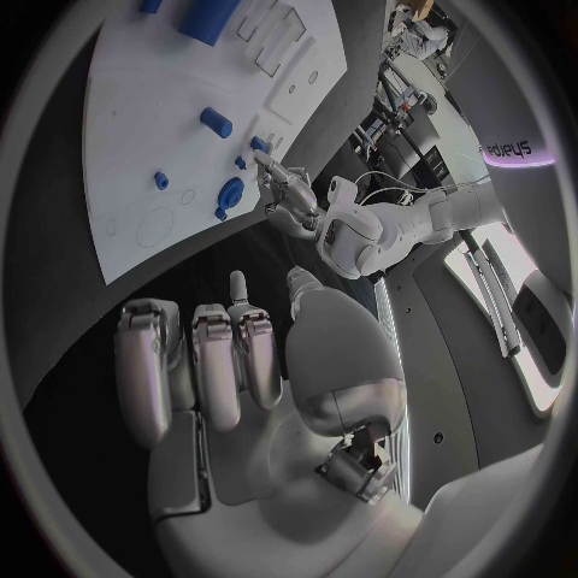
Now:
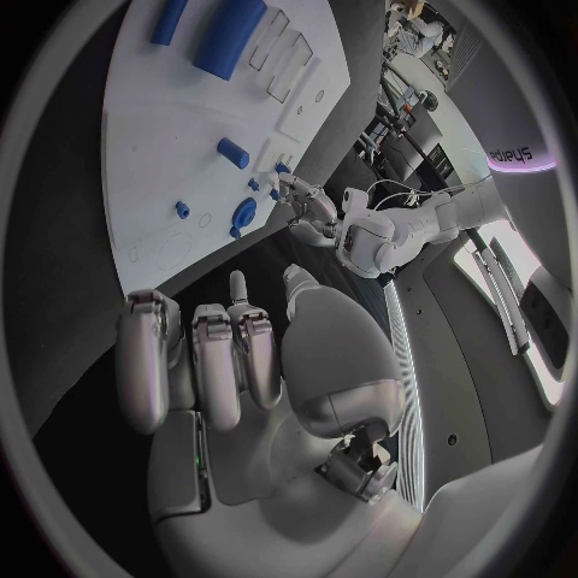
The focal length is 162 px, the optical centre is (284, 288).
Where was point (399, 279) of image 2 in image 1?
[389, 278]
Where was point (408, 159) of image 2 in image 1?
[405, 157]
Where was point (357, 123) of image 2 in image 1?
[353, 114]
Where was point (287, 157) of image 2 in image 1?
[277, 138]
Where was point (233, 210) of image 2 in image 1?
[218, 188]
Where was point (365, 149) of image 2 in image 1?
[361, 145]
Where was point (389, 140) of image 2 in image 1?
[386, 136]
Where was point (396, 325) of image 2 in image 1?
[385, 324]
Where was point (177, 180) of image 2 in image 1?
[157, 148]
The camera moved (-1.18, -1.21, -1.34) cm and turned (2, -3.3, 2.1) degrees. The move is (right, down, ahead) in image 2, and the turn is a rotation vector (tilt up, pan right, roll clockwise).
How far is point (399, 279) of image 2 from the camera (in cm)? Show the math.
Match in image 1: (389, 278)
Lens distortion: too large to triangulate
Depth ≈ 249.5 cm
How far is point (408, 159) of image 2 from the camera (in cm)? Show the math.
Match in image 1: (405, 157)
Lens distortion: too large to triangulate
Depth ≈ 102.4 cm
